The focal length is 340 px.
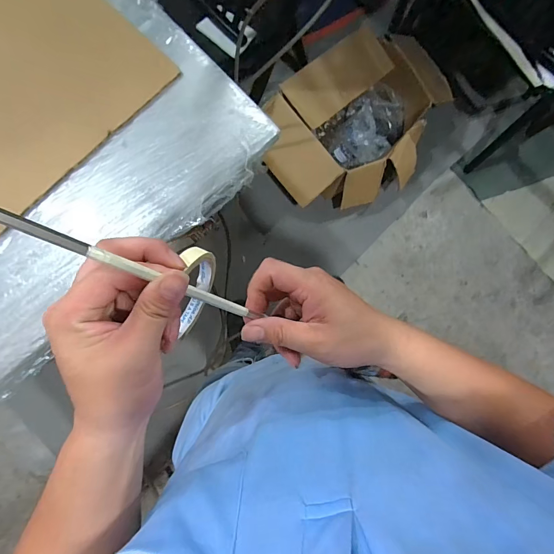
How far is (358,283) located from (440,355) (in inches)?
44.99

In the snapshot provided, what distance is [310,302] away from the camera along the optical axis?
0.270m

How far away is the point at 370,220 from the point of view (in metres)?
1.402

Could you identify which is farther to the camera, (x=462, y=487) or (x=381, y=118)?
(x=381, y=118)

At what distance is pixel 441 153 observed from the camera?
1.455 m

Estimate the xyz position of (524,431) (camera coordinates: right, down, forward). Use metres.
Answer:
(0.205, 0.127, 0.279)

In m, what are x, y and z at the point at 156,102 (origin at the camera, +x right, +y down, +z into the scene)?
(-0.222, -0.323, 0.626)

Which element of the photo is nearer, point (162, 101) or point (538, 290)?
point (162, 101)

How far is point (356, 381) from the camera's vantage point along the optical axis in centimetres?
36.4

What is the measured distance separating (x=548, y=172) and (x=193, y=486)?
1899mm

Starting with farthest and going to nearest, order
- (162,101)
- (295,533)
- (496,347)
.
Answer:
(496,347)
(162,101)
(295,533)

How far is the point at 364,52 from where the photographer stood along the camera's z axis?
3.952 ft

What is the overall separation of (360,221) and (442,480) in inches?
49.37

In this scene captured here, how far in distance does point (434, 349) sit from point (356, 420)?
90 mm

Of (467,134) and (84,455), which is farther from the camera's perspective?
(467,134)

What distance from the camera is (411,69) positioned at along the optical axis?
127.9 cm

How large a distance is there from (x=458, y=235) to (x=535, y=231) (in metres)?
0.380

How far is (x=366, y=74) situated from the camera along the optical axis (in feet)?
4.110

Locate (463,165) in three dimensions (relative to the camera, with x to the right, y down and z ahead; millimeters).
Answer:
(810, -483, 1467)

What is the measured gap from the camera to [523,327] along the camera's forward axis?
138.7cm

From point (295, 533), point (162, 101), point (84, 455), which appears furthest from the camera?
point (162, 101)

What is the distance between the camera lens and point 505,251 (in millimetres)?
1422

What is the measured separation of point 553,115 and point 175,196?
1.779 meters
